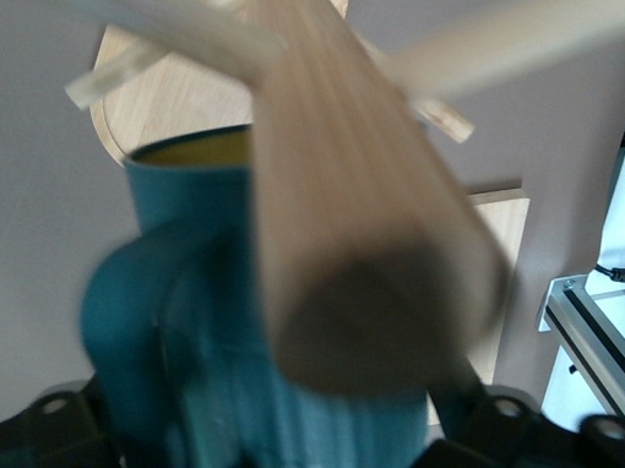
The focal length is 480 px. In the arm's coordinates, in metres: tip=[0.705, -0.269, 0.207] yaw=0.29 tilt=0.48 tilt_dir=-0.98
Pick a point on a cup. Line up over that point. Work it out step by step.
Cup: at (237, 371)
Where the gripper would land: (263, 114)
Offset right in the picture ≈ -0.015 m
Offset up in the picture ≈ 0.046 m (measured parallel to the ground, though from here the point appears below the landing spot)
Picture right, in the arm's axes = (cos(yaw), sin(yaw)) = (cos(0.29), sin(0.29)) = (0.958, 0.286)
Picture up, in the arm's axes = (-sin(yaw), cos(yaw)) = (-0.286, 0.958)
Move = offset right * picture right + offset up * picture up = -0.015 * (0.958, 0.286) + 0.046 * (-0.286, 0.958) = (-0.028, 0.040) m
Target = tip + move = (0.705, -0.269) + (-0.028, 0.040) = (0.677, -0.229) m
Distance to move = sqrt((-0.028)^2 + 0.040^2) = 0.049 m
Lined up before moving (within 0.02 m)? 0.049 >= 0.02, so no
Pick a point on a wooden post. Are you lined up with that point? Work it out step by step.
Wooden post: at (346, 224)
Where the gripper would land: (263, 114)
Offset right in the picture ≈ 0.004 m
Offset up in the picture ≈ 0.102 m (measured parallel to the ground, though from here the point appears below the landing spot)
Picture right, in the arm's axes = (cos(yaw), sin(yaw)) = (cos(0.29), sin(0.29)) = (0.958, 0.286)
Picture up, in the arm's axes = (-sin(yaw), cos(yaw)) = (-0.286, 0.958)
Move = offset right * picture right + offset up * picture up = 0.004 * (0.958, 0.286) + 0.102 * (-0.286, 0.958) = (-0.025, 0.099) m
Target = tip + move = (0.705, -0.269) + (-0.025, 0.099) = (0.680, -0.170) m
Distance to move = sqrt((-0.025)^2 + 0.099^2) = 0.102 m
Lined up (within 0.02 m)? 0.102 >= 0.02, so no
